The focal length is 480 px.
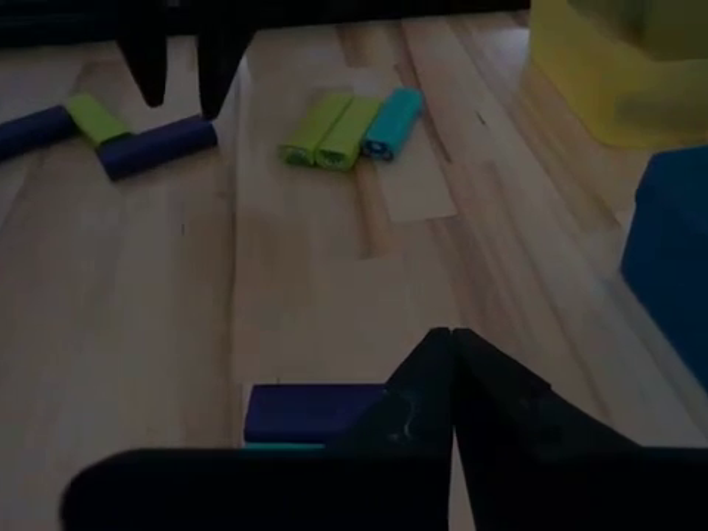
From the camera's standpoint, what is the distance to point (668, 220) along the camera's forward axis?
0.21 meters

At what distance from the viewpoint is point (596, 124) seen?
0.34 meters

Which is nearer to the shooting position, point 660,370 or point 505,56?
point 660,370

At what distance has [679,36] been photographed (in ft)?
1.25

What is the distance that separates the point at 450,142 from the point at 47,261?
0.27 metres

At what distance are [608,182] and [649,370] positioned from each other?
144 mm

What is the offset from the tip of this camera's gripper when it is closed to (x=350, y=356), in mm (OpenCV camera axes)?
(-23, 25, 125)

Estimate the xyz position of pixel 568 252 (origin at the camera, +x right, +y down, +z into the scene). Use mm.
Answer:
(124, -7, 266)

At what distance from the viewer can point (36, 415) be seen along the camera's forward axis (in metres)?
0.23

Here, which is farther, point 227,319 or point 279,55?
point 279,55

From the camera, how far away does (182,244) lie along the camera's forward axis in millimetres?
292

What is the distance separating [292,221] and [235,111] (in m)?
0.14

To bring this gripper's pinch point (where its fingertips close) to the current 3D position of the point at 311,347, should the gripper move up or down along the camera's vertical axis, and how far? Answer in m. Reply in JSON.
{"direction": "down", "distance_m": 0.021}

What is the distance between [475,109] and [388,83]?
82 millimetres

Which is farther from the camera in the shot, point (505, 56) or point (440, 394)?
point (505, 56)

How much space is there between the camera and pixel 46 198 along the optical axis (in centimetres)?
32.9

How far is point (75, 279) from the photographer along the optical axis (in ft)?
0.92

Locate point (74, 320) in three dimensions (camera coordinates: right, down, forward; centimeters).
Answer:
(-14.1, 2.8, 25.9)

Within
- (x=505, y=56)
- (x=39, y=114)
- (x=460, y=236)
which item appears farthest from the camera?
(x=505, y=56)

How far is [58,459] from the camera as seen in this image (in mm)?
211

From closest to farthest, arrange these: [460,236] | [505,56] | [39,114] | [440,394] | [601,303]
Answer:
1. [440,394]
2. [601,303]
3. [460,236]
4. [39,114]
5. [505,56]

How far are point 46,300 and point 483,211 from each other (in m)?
0.25

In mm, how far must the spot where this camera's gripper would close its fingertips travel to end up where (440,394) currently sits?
37

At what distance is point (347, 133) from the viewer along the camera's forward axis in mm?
334

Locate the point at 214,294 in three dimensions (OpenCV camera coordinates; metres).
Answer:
(-0.073, 0.015, 0.265)

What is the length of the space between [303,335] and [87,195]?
0.19 metres

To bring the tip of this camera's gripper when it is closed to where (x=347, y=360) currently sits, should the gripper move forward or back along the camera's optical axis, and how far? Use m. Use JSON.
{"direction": "forward", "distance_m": 0.124}
